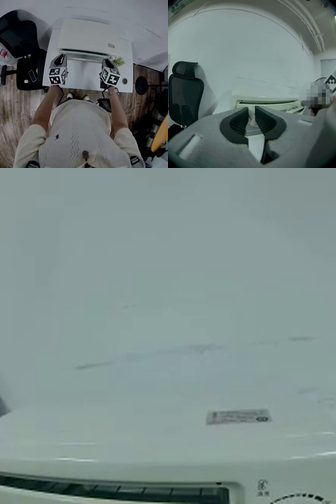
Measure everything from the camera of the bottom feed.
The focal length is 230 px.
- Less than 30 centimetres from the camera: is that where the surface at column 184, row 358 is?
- no
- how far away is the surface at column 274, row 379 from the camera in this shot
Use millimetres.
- ~427 millimetres
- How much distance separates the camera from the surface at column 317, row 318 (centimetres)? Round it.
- ~41 centimetres
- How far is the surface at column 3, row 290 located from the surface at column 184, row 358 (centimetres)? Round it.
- ~52 centimetres
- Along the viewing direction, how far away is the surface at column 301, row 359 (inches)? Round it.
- ~16 inches
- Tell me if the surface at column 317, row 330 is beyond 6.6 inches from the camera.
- yes
